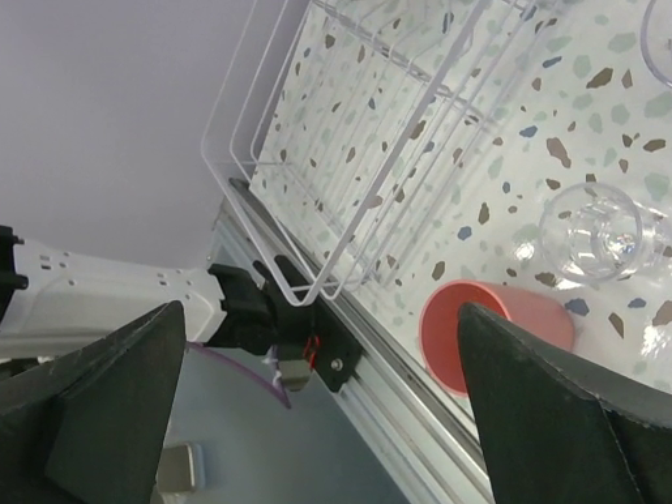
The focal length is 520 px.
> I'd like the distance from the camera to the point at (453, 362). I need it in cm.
37.4 cm
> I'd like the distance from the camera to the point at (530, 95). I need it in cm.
43.4 cm
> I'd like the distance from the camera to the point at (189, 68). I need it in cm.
69.0 cm
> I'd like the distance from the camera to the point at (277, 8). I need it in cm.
70.9 cm
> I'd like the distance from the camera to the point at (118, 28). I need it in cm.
61.8 cm
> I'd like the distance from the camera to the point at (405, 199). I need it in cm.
53.7 cm
